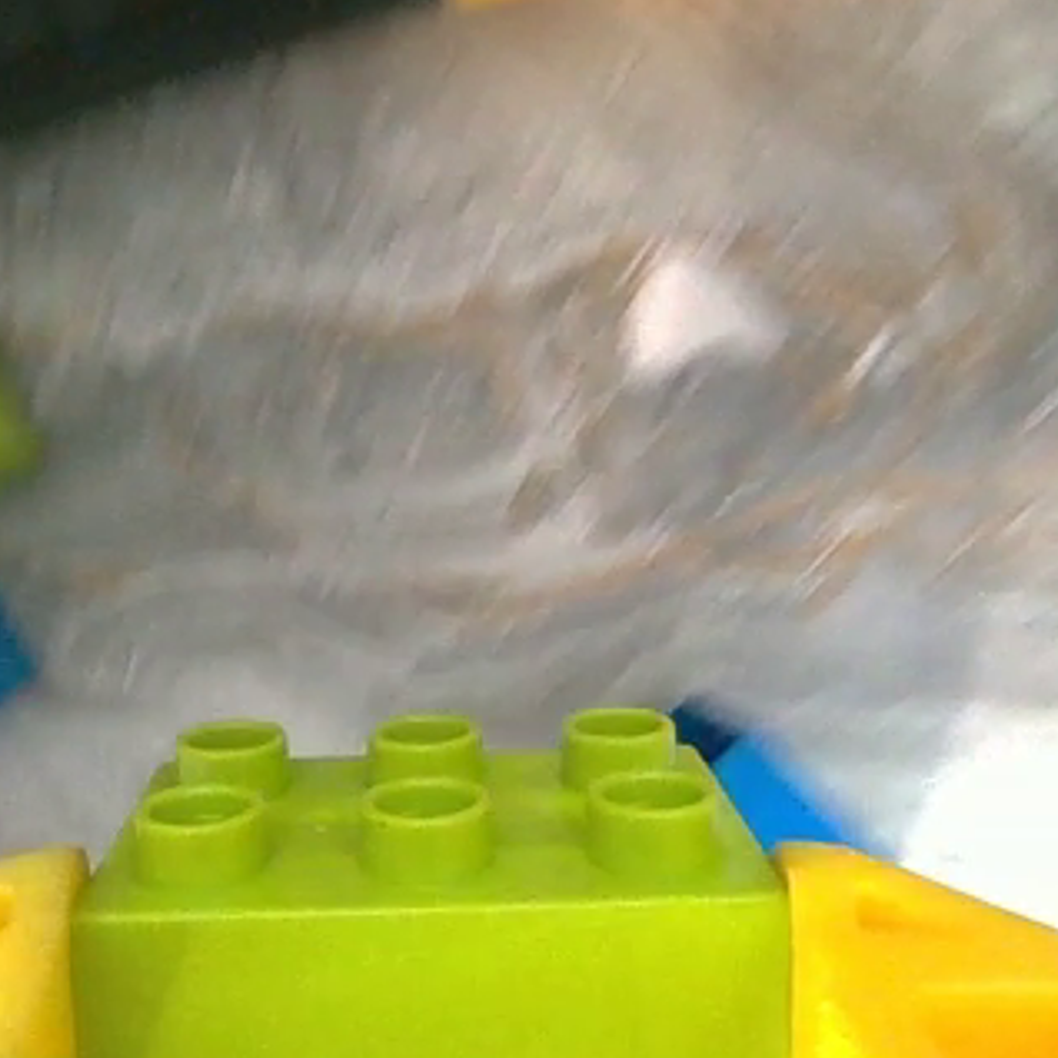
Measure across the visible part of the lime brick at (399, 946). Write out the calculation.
Physical span ≈ 4.4 cm
Endpoints: (73, 957), (788, 935)
Span in the image = √((788 − 73)² + (957 − 935)²) = 715 px
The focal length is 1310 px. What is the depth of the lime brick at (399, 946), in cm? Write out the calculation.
Depth = focal length × physical span / span in the image = 1310 × 4.4 / 715 = 8.1 cm
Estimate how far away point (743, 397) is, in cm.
18.6
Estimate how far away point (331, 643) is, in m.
0.184
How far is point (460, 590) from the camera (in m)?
0.184
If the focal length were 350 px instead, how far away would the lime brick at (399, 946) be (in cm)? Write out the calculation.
Depth = focal length × physical span / span in the image = 350 × 4.4 / 715 = 2.2 cm
